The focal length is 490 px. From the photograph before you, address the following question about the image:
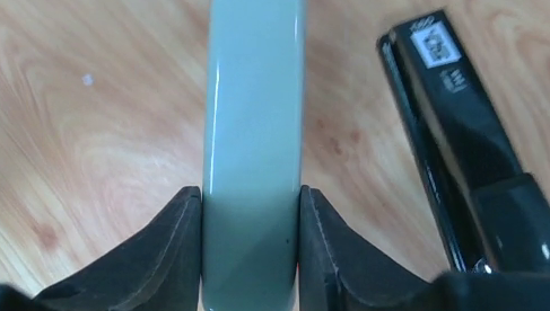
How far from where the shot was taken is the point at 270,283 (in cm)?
13.5

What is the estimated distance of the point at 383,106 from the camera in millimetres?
252

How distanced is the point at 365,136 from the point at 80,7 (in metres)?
0.17

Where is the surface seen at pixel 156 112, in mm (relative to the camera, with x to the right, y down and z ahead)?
(-65, -24, 260)

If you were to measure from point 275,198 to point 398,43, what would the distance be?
12.5 cm

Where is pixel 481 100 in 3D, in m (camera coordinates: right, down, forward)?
(0.084, -0.022, 0.202)

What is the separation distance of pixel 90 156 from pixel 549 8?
25.0 cm

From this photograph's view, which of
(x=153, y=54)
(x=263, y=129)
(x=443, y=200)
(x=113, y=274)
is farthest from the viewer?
(x=153, y=54)

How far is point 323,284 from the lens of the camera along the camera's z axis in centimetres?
7.8

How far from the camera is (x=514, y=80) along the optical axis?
24.7cm

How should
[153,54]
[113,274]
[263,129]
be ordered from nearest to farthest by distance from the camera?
1. [113,274]
2. [263,129]
3. [153,54]

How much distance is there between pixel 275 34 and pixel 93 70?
0.17 metres

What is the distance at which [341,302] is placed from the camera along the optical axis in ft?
0.22

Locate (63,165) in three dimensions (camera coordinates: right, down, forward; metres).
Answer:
(-0.118, 0.005, 0.264)

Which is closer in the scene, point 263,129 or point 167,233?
point 167,233

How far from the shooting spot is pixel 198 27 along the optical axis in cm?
25.8

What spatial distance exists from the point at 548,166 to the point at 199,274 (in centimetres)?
19.7

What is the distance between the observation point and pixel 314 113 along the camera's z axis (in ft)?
0.83

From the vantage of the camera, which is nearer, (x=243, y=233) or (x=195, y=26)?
(x=243, y=233)

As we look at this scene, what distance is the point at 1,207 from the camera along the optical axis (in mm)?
267

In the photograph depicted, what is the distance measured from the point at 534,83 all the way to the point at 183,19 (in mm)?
183

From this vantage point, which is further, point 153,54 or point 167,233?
point 153,54

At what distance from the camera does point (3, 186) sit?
0.27 m
